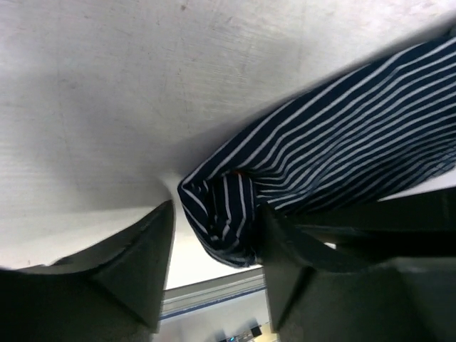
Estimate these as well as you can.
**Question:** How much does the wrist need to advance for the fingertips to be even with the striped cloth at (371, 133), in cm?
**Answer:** 3.2 centimeters.

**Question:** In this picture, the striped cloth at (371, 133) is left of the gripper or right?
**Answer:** I'm going with right.

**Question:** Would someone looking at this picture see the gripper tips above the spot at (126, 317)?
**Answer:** Yes.

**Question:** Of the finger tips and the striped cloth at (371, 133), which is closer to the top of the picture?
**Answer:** The striped cloth at (371, 133) is nearer the top of the picture than the finger tips.

